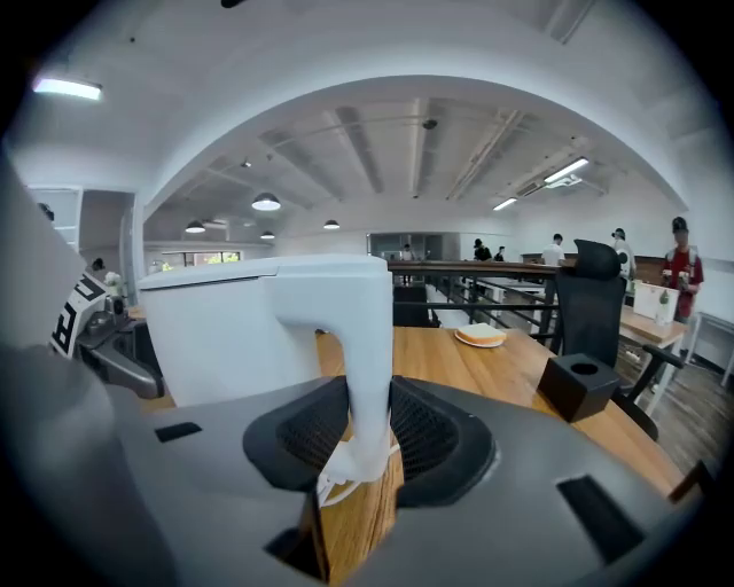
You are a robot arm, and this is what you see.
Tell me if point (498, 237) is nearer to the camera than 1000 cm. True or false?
True.
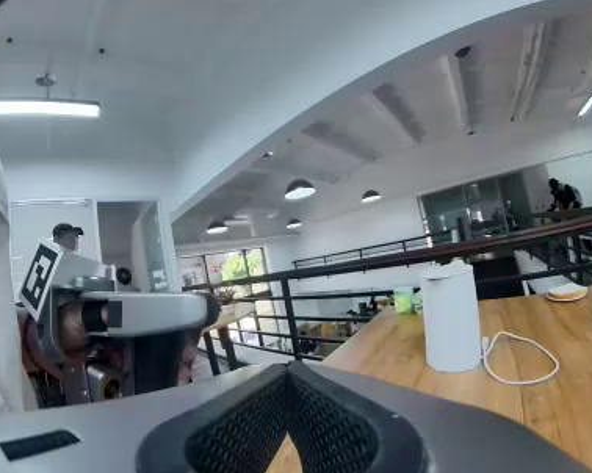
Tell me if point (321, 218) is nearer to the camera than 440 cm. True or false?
False.
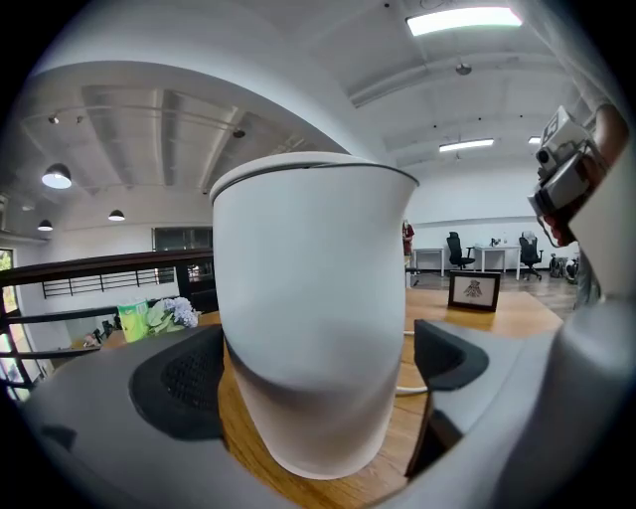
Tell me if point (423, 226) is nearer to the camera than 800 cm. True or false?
True.
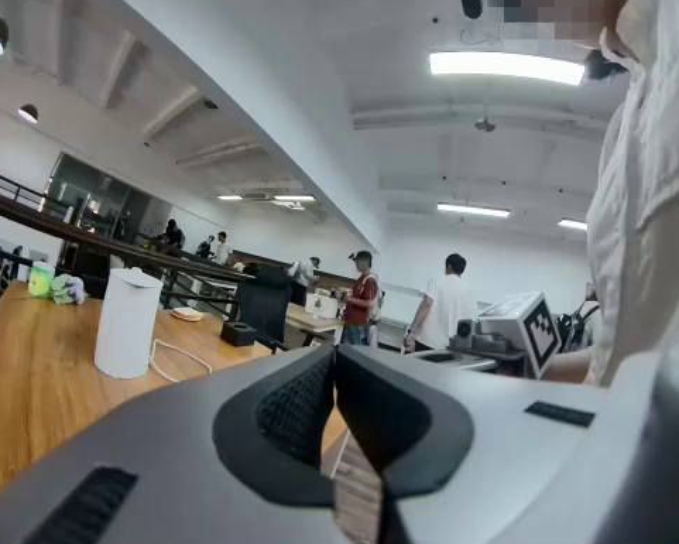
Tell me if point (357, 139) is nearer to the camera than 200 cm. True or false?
False.
